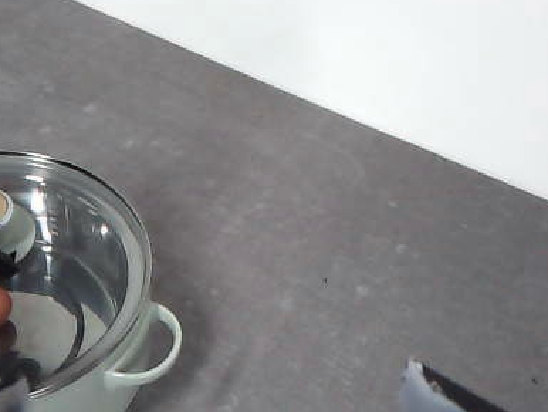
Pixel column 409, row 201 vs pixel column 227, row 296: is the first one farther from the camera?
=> yes
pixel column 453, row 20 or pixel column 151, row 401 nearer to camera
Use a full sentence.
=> Of the two, pixel column 453, row 20 and pixel column 151, row 401, the one nearest the camera is pixel column 151, row 401.
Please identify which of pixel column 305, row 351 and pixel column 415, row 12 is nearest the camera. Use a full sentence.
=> Measured from the camera, the closer of pixel column 305, row 351 and pixel column 415, row 12 is pixel column 305, row 351.
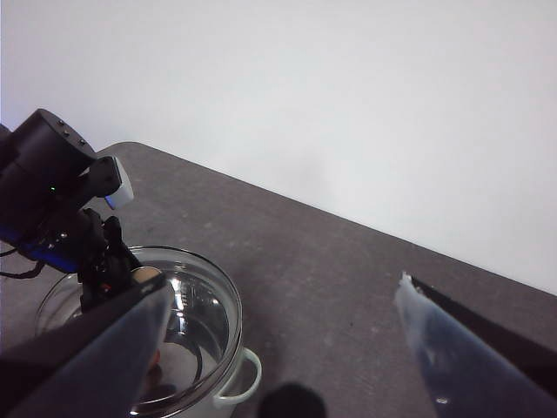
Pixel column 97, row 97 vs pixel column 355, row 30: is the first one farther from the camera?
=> yes
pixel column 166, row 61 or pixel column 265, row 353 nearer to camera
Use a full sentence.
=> Of the two, pixel column 166, row 61 and pixel column 265, row 353, the one nearest the camera is pixel column 265, row 353.
